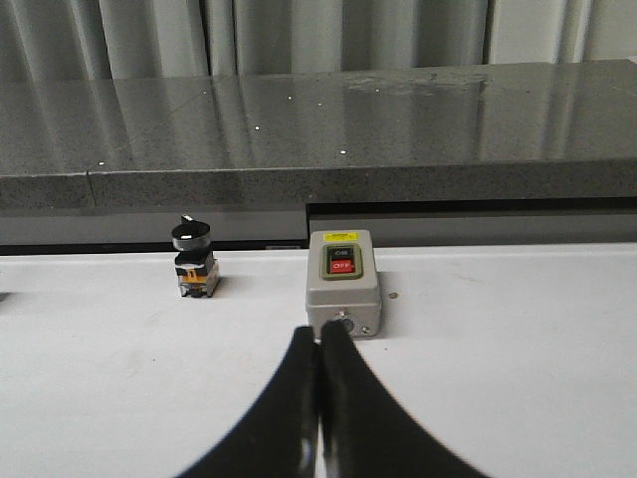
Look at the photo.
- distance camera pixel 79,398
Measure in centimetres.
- around 35.5 centimetres
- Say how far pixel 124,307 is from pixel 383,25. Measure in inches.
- around 33.5 inches
